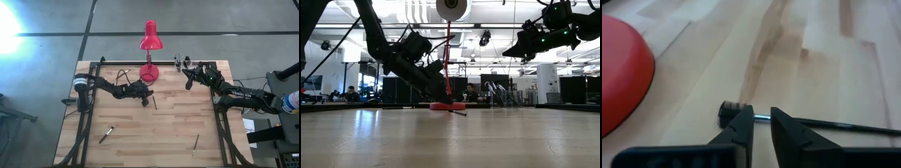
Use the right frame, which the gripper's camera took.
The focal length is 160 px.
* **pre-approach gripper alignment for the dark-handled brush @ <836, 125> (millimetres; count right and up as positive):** [+62, -21]
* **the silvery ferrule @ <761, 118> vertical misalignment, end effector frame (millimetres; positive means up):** -16
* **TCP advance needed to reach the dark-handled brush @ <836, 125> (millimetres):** 16
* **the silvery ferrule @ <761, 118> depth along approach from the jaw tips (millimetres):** 19
